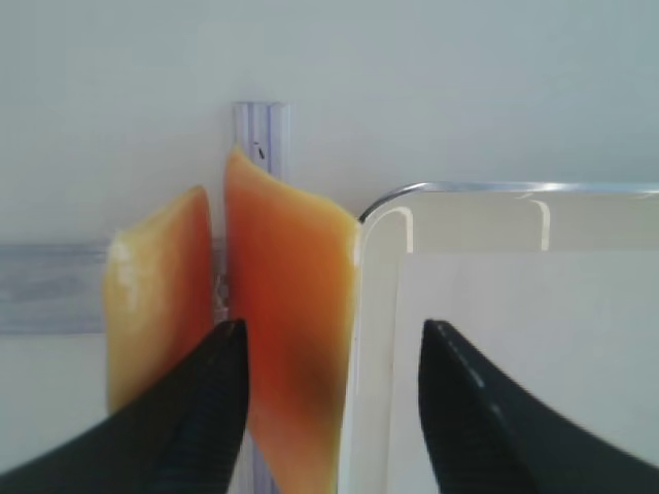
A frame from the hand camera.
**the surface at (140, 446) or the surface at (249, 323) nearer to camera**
the surface at (140, 446)

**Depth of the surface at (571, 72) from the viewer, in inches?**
7.2 inches

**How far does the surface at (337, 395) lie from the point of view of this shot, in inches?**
4.4 inches

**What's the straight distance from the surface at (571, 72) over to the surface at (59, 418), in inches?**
9.2 inches

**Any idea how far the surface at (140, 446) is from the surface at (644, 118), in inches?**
7.8 inches

